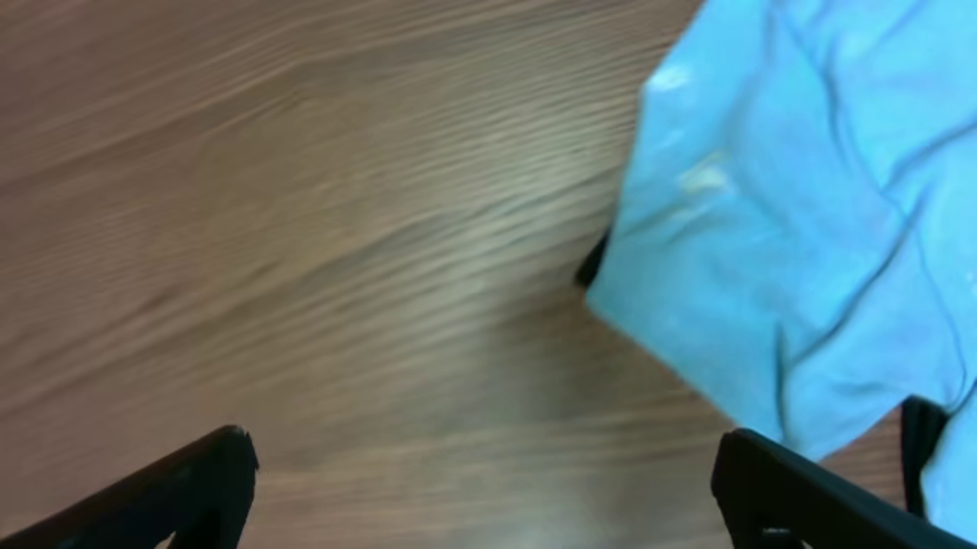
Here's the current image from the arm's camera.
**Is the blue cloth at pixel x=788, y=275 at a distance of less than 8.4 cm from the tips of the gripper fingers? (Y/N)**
N

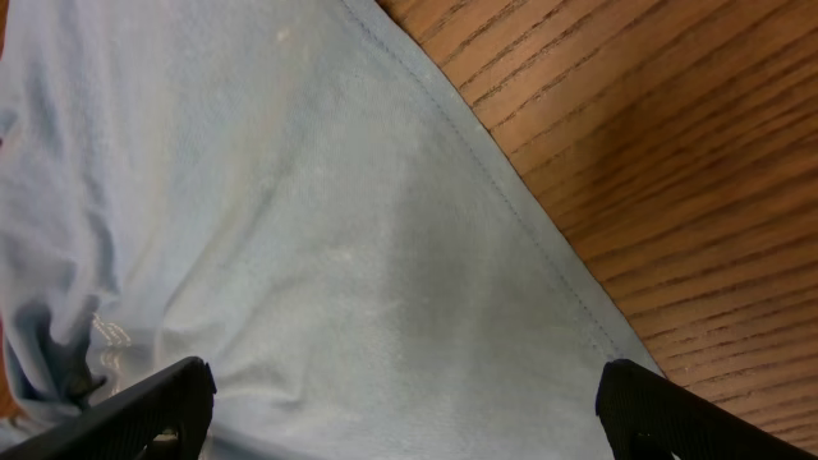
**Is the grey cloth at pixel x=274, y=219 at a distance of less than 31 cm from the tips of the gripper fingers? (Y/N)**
Y

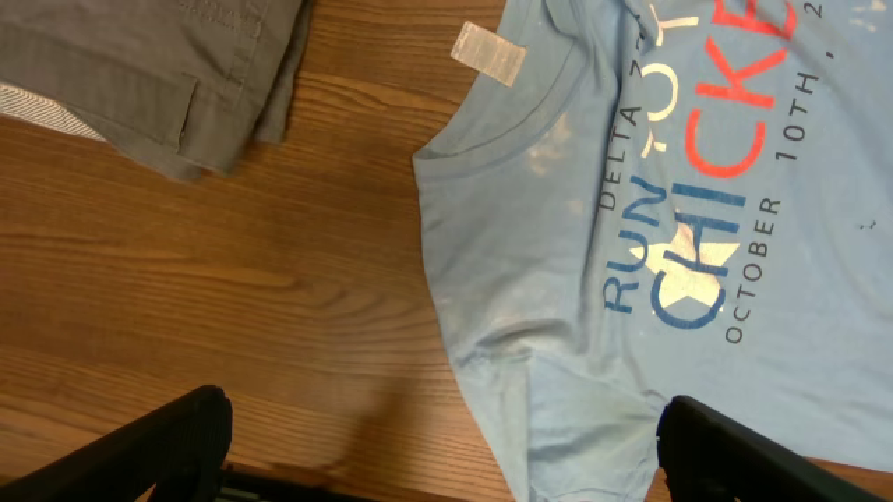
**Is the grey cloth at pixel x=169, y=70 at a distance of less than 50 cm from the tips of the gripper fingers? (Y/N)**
Y

